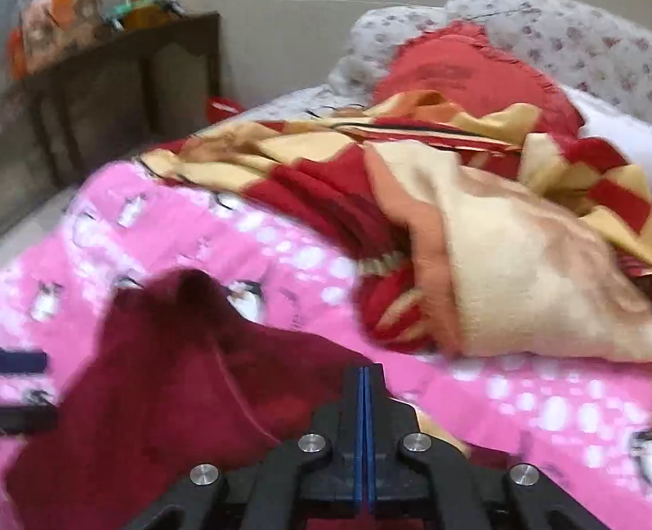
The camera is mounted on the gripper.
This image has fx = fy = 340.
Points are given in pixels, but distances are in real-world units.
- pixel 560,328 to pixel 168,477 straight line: 21 cm
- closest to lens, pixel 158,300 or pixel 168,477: Pixel 168,477
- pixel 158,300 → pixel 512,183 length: 25 cm
